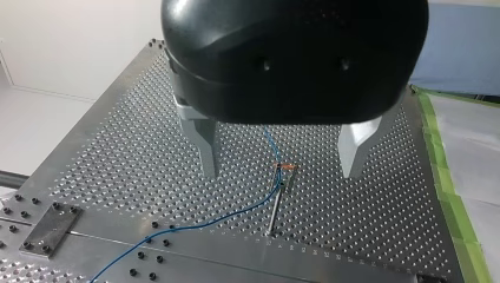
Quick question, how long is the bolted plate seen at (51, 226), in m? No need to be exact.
~0.09 metres
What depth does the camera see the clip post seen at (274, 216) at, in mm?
~602 millimetres
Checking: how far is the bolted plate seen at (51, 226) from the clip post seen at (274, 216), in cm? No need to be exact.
~36 centimetres
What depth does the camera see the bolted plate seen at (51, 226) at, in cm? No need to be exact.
~58 centimetres
